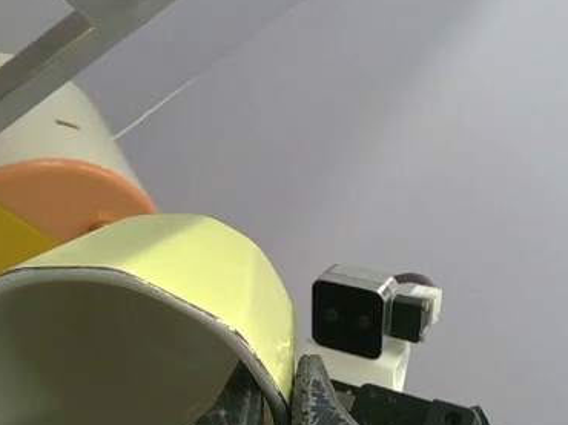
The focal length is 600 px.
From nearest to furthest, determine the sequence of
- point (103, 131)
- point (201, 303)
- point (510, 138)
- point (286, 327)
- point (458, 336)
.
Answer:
point (201, 303) → point (286, 327) → point (103, 131) → point (458, 336) → point (510, 138)

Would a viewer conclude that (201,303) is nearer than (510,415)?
Yes

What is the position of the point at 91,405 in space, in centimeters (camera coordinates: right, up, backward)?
(-5.2, -5.2, -15.9)

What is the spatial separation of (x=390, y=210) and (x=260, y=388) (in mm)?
647

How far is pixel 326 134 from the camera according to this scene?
31.49 inches

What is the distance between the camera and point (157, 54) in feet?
2.624

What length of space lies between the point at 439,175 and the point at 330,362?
0.478 m

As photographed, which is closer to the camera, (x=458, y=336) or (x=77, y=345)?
(x=77, y=345)

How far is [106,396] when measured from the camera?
162 mm

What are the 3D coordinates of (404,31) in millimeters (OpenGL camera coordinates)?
(163, 241, -816)

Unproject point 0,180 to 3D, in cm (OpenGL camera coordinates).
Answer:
(-21.0, 2.3, -45.8)

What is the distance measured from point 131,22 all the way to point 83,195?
0.296 m

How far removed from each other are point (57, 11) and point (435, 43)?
0.459m

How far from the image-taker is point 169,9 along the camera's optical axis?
75.3 cm

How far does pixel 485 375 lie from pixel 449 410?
1.435 feet

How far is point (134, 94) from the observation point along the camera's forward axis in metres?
0.831

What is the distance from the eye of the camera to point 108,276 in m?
0.112

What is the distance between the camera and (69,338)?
0.157 m

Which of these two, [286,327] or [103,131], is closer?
[286,327]

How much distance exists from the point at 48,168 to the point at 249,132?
0.386 m

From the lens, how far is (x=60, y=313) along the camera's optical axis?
0.501ft

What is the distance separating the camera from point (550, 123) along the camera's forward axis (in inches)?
28.59

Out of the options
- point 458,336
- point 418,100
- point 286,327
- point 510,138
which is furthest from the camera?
point 418,100
